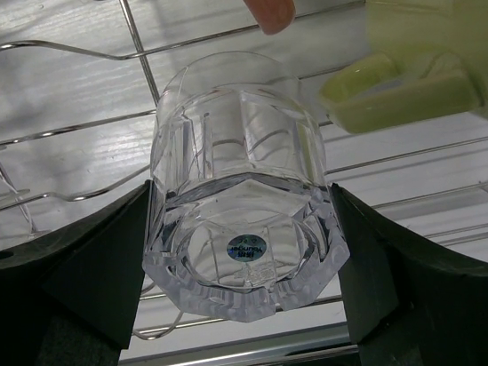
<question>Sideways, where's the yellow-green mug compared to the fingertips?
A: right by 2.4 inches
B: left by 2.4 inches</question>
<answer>A</answer>
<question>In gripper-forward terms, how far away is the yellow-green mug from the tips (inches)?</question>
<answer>0.6 inches.</answer>
